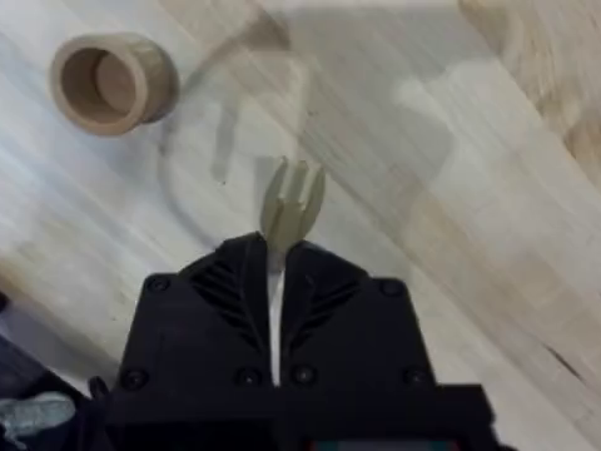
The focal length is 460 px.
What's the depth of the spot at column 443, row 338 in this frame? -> 41 centimeters
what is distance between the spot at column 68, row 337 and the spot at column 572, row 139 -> 44 centimeters
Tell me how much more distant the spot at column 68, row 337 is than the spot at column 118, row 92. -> 10 centimeters
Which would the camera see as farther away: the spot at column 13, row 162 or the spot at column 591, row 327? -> The spot at column 591, row 327
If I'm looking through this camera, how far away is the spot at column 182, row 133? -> 32 centimeters
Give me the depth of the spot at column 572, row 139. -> 34 centimeters
